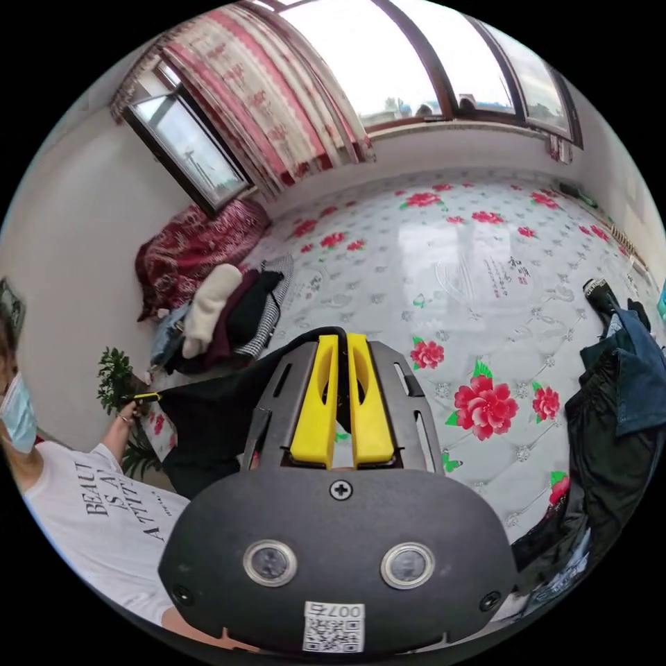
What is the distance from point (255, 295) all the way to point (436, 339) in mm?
612

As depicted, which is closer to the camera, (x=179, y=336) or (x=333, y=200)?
(x=179, y=336)

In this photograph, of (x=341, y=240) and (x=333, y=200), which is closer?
(x=341, y=240)

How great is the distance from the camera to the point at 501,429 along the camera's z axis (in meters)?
0.27

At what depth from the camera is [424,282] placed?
52.4 cm

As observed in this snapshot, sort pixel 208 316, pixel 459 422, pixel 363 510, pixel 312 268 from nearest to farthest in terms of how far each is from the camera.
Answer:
pixel 363 510
pixel 459 422
pixel 208 316
pixel 312 268

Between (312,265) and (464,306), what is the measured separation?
2.053 ft

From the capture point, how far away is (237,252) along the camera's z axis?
123.1 centimetres

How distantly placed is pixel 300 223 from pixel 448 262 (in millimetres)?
1021

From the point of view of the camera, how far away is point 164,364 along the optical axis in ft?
2.29

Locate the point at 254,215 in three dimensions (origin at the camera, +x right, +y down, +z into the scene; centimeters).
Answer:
(-65.2, -102.2, 132.7)

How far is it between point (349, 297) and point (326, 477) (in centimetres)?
59.7

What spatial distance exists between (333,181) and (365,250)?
80.0 cm

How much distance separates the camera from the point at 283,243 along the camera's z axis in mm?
1106

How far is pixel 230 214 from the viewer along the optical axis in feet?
3.89

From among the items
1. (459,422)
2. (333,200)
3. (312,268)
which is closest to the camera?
(459,422)

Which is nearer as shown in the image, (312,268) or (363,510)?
(363,510)

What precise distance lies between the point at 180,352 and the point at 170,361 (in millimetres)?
102

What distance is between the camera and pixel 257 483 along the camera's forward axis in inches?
1.77

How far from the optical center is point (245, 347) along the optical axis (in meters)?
0.62

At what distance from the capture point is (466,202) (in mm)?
644

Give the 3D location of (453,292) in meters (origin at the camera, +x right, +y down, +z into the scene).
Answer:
(0.323, -0.133, 0.469)

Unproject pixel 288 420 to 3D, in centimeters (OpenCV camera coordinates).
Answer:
(-1.8, 3.0, 6.9)
